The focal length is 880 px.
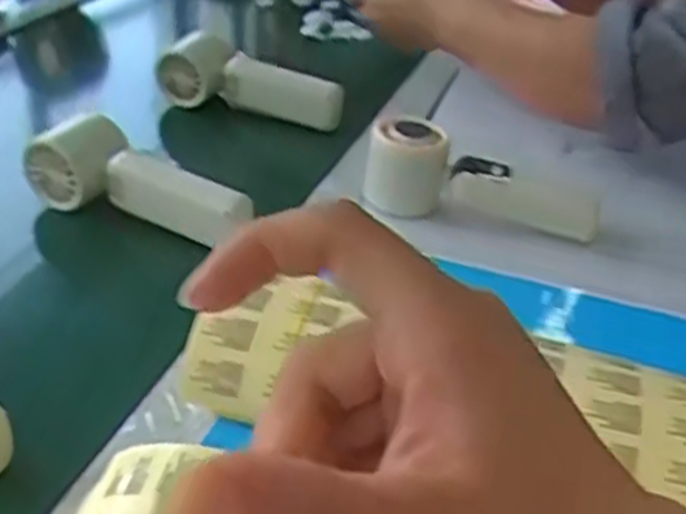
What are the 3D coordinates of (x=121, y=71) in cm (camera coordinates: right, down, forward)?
(-35.7, -29.9, 143.1)

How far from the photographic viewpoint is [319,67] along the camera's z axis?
0.997 m

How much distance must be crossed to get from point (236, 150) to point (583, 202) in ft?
1.137

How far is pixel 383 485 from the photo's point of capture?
18.3 centimetres

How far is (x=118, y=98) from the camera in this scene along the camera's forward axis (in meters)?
1.475

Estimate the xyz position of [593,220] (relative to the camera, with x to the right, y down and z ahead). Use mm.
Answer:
(176, -26, 609)

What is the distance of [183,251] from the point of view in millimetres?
629

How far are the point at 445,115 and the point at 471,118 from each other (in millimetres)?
45

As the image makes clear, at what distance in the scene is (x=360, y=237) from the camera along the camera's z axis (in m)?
0.205

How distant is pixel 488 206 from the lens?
0.620m

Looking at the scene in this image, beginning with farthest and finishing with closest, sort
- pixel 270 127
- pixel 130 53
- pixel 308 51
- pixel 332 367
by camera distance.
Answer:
pixel 130 53
pixel 308 51
pixel 270 127
pixel 332 367

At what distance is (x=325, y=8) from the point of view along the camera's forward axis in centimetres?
110.9

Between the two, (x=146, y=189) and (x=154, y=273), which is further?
(x=154, y=273)

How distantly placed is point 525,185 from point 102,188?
0.294 m

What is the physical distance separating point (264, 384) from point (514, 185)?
245 millimetres

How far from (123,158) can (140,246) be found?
0.236 ft

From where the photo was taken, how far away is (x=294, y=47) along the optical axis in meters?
1.024

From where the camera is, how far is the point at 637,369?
441 millimetres

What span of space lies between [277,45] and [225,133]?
0.900 feet

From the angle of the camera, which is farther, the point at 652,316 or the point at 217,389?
the point at 652,316

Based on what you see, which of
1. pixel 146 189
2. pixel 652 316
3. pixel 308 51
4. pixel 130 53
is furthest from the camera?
pixel 130 53

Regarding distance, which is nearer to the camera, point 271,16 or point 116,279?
point 116,279

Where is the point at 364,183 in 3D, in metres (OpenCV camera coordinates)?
(0.016, -0.054, 0.647)
